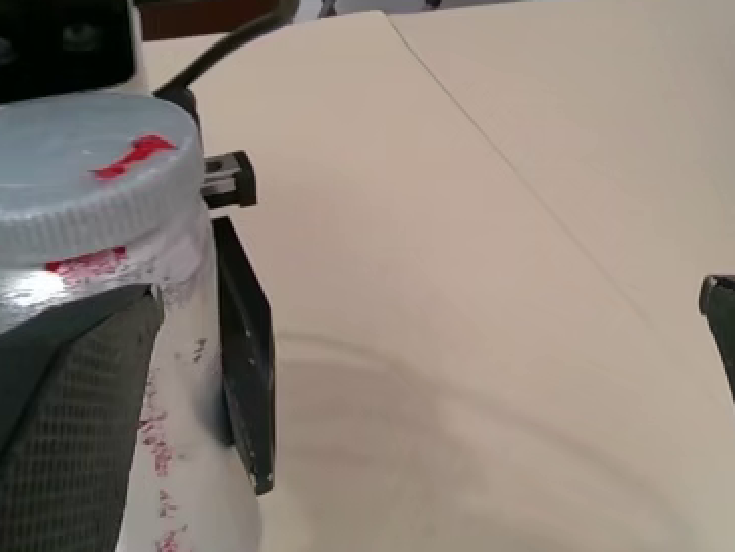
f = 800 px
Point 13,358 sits 7.5 cm from the camera.
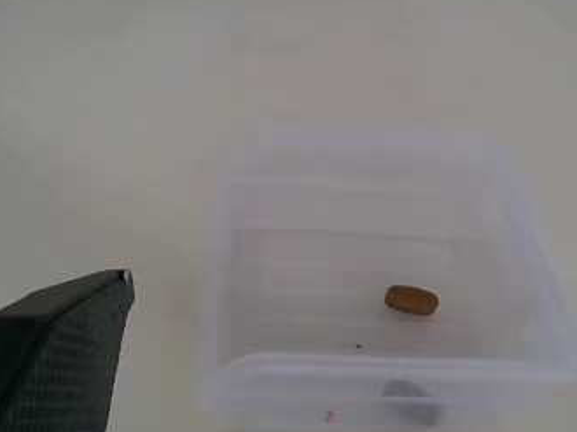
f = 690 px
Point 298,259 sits 26.3 cm from the camera.
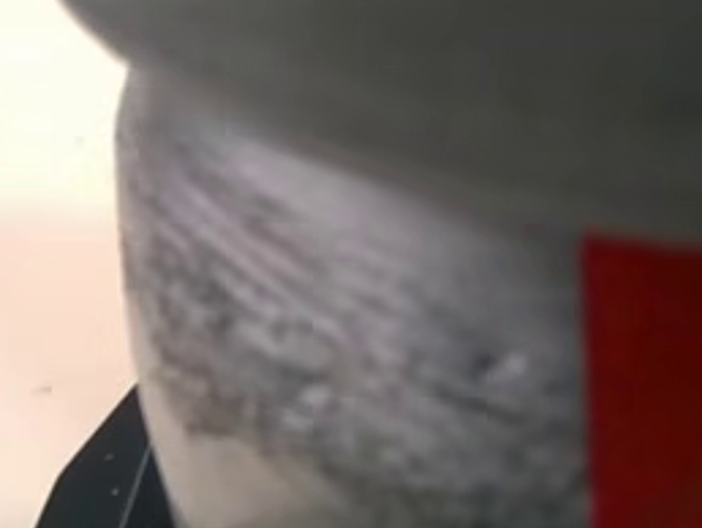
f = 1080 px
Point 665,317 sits 6.3 cm from the camera.
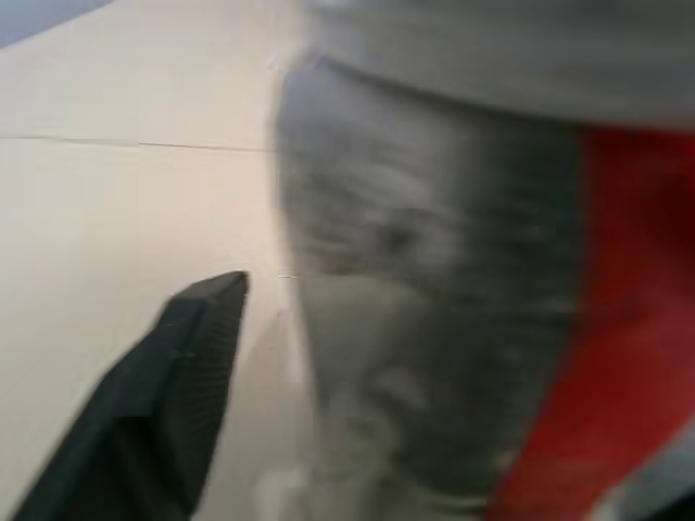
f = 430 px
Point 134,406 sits 5.9 cm from the camera.
